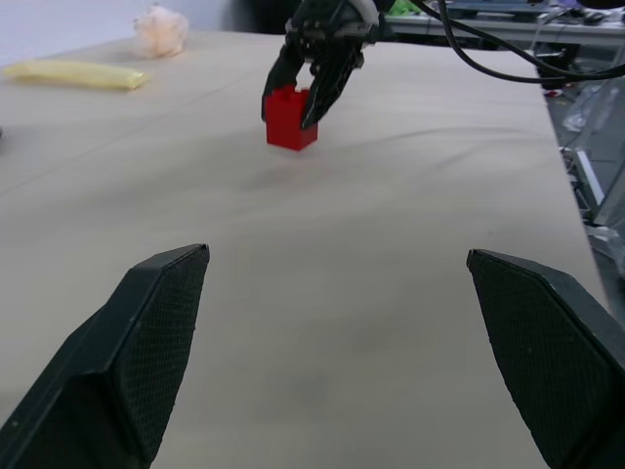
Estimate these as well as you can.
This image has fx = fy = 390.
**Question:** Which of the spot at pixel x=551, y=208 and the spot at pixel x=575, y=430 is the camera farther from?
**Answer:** The spot at pixel x=551, y=208

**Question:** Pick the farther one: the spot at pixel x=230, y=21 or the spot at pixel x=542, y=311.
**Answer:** The spot at pixel x=230, y=21

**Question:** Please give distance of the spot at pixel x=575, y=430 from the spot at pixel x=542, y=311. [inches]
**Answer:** 0.8 inches

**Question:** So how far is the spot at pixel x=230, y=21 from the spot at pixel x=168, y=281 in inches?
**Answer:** 43.6 inches

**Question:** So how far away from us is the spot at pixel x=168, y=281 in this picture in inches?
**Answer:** 3.0 inches

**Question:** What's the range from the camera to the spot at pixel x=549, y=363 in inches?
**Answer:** 2.7 inches

